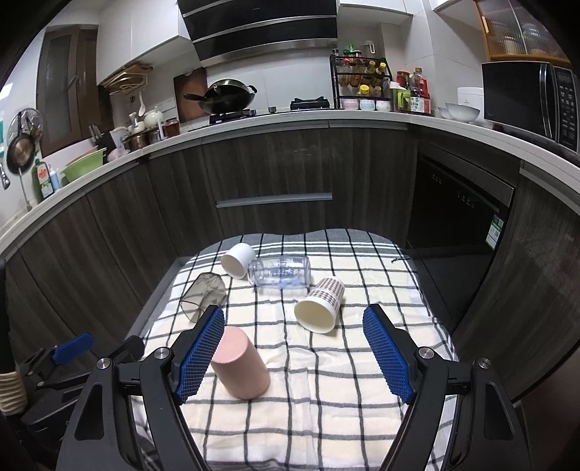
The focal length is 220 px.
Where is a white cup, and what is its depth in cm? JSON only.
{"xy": [236, 260], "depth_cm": 47.6}
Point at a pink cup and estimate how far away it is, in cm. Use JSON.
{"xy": [238, 365], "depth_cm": 23.1}
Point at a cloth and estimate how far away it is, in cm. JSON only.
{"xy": [329, 411], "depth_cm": 24.5}
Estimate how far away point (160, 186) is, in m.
1.05
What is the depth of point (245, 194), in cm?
105.8
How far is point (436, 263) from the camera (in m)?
0.76
